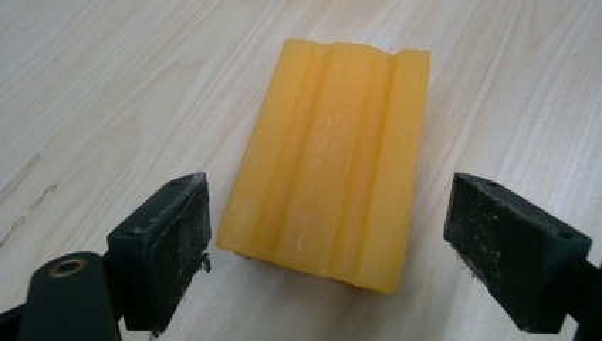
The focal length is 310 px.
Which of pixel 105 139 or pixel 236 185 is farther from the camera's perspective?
pixel 105 139

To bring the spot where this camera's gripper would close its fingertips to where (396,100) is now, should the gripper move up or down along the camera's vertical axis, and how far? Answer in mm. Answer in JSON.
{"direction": "up", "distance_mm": 38}

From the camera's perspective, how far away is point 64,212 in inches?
6.76

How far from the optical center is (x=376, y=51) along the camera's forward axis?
0.144 m

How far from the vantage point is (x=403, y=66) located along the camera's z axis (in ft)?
0.453

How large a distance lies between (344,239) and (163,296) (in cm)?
6.5

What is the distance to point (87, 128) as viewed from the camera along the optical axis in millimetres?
192

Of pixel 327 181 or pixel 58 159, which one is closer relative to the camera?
pixel 327 181

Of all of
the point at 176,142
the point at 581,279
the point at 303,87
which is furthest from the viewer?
the point at 176,142

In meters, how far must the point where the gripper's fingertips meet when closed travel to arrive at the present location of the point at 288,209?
0.018

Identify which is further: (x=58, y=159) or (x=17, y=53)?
(x=17, y=53)

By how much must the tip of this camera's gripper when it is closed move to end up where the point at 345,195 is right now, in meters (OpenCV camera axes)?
(0.008, 0.002, 0.006)

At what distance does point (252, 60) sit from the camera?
0.633 ft

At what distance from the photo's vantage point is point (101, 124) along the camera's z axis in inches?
7.54

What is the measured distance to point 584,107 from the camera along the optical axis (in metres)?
0.151

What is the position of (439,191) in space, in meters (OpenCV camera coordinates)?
(0.066, 0.010, 0.146)

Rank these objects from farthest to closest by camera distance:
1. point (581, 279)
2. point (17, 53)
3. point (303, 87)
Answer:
1. point (17, 53)
2. point (303, 87)
3. point (581, 279)

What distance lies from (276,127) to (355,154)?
0.036m

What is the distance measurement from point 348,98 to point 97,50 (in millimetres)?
193

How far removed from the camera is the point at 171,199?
0.252 ft

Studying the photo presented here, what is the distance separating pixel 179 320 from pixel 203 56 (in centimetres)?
15.6

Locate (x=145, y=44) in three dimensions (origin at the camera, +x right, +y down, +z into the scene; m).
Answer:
(-0.108, -0.088, 0.213)

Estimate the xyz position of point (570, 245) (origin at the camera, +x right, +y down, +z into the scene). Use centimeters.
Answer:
(5.4, 1.5, 6.1)

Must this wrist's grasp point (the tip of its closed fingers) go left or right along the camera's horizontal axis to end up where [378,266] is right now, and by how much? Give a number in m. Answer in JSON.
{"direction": "right", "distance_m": 0.018}

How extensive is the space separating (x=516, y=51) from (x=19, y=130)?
1.007ft

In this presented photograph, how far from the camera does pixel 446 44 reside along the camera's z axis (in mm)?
177

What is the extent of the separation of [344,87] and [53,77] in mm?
209
